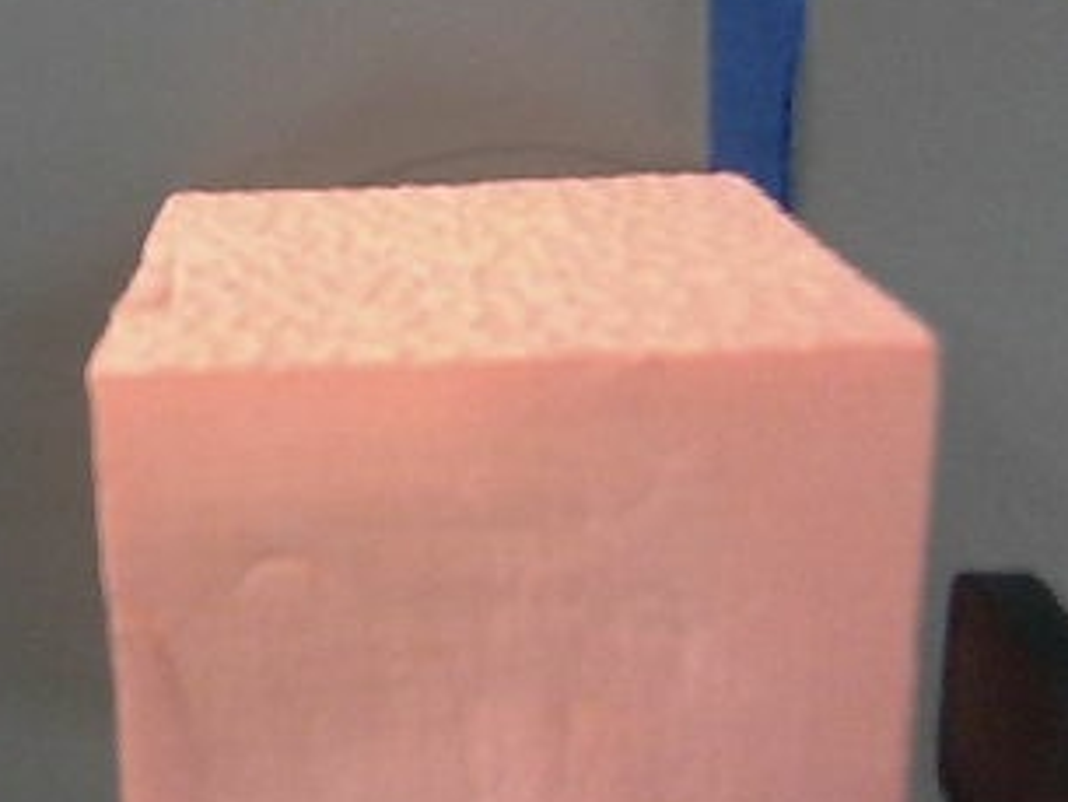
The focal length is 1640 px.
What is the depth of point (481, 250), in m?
0.14
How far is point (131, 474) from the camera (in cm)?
11.5
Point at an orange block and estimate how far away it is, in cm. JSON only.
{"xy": [512, 618], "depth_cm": 11.8}
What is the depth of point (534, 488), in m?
0.12
